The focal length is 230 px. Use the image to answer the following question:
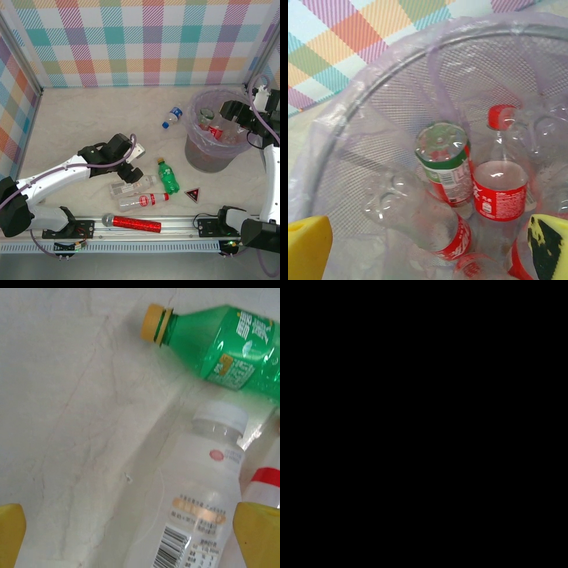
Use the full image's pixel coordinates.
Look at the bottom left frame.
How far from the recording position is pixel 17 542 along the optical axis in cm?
8.6

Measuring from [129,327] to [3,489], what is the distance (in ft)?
0.65

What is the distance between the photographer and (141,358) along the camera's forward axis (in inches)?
8.81

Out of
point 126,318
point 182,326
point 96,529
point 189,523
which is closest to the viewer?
point 189,523

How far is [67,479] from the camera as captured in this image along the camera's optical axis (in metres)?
0.21

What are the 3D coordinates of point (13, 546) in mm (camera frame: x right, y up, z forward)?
(-47, -44, 82)

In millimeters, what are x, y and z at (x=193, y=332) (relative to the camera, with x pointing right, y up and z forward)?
(41, 73, 178)

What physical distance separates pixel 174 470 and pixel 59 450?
0.11 m

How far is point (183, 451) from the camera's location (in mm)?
167

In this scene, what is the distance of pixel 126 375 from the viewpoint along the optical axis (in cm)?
22.1

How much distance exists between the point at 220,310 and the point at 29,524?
0.792 feet

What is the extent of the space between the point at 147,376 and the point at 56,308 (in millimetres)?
114

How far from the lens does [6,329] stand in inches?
8.61

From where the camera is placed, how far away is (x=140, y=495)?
0.692 ft

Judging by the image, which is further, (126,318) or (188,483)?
(126,318)

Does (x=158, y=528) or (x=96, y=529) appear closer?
(x=158, y=528)

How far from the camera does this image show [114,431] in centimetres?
21.6
